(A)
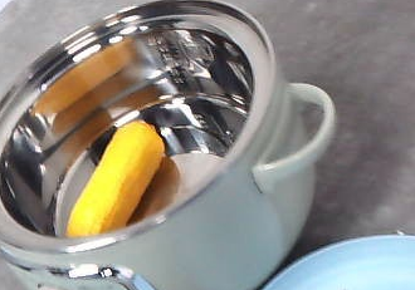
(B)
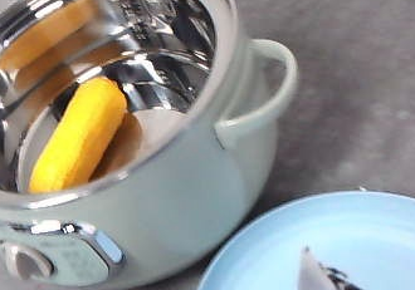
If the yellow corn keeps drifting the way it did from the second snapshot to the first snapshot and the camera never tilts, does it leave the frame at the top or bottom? bottom
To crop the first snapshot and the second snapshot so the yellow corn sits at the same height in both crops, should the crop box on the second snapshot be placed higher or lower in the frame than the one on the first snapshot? higher
